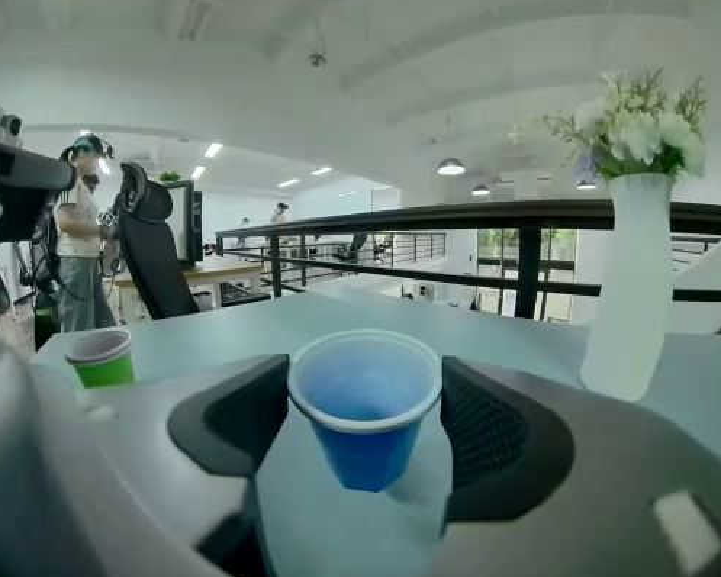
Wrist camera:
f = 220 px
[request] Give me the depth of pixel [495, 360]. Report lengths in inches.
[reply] About 11.4 in
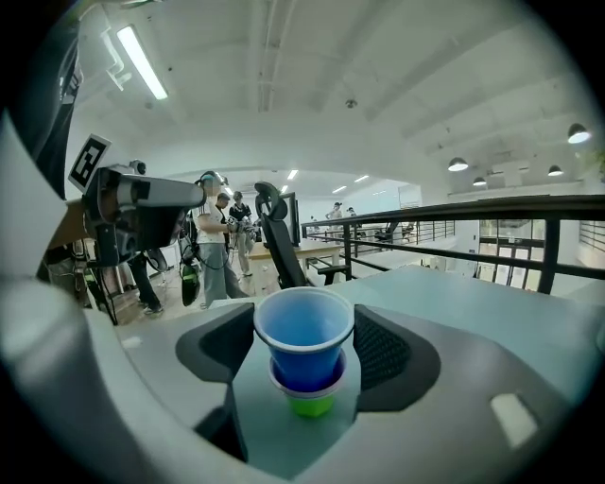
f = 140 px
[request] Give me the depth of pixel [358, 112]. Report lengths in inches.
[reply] About 104.2 in
